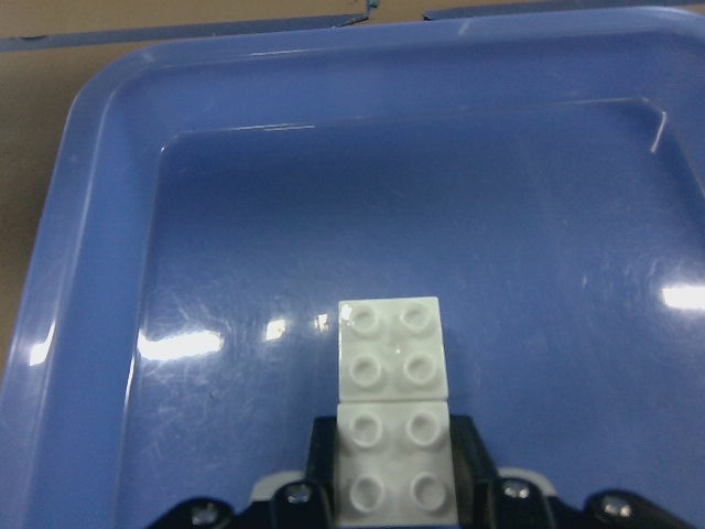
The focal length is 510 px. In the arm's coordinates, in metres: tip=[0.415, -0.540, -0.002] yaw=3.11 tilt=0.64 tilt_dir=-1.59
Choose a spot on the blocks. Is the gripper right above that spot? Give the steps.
Blocks: pixel (391, 418)
Where the gripper would land: (392, 449)
Gap right in the picture ≈ 0.000 m
Gap up in the picture ≈ 0.005 m
Picture right, in the arm's axes = (cos(yaw), sin(yaw)) = (cos(3.11), sin(3.11)) = (-1.000, 0.032)
Picture up, in the arm's axes = (-sin(yaw), cos(yaw)) = (-0.032, -1.000)
Move = gap right × picture right + gap up × picture up = 0.000 × (-1.000, 0.032) + 0.005 × (-0.032, -1.000) = (0.000, -0.005) m
Goal = tip + move = (0.415, -0.540) + (0.000, -0.005) = (0.415, -0.545) m
Distance to move = √(0.000² + (-0.005)²) = 0.005 m
Lined up (within 0.02 m)? 0.005 < 0.02, so yes
